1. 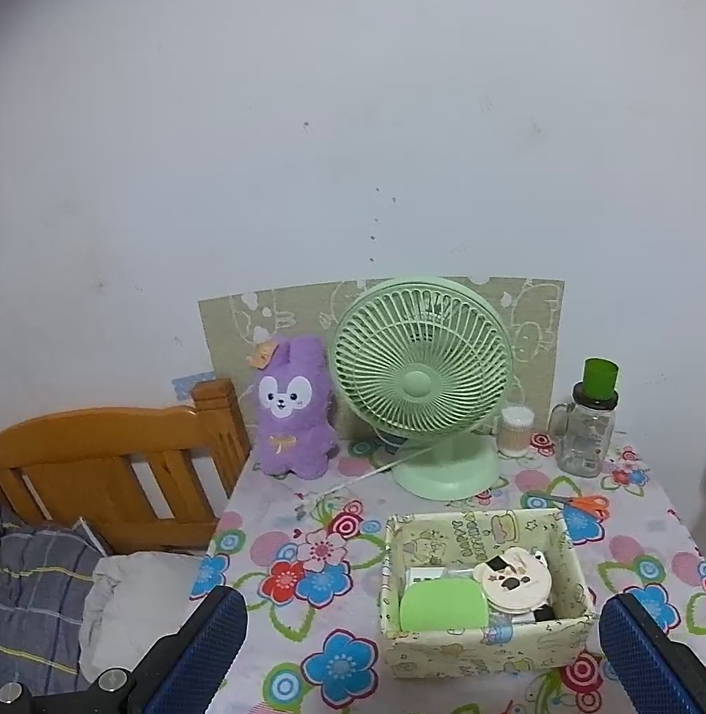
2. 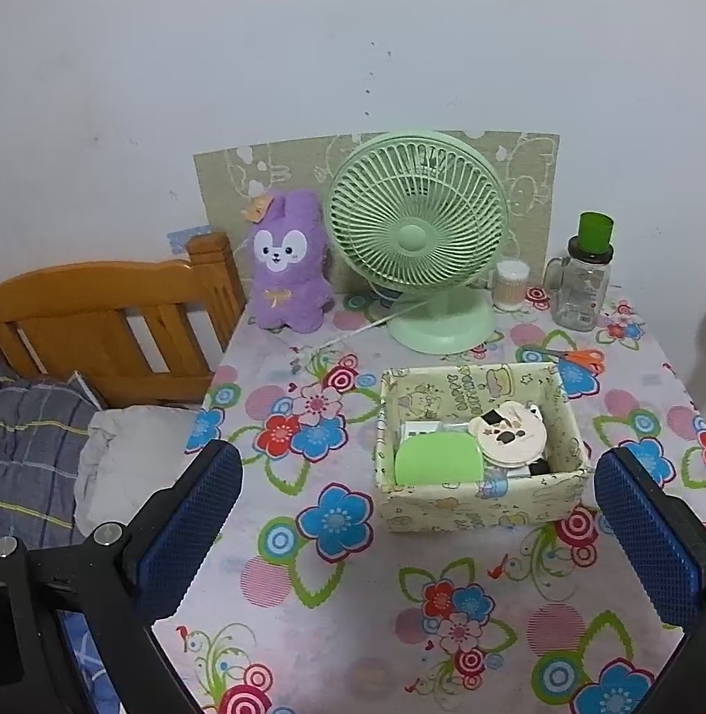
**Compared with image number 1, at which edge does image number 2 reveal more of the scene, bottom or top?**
bottom

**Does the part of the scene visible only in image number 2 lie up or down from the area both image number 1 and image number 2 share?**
down

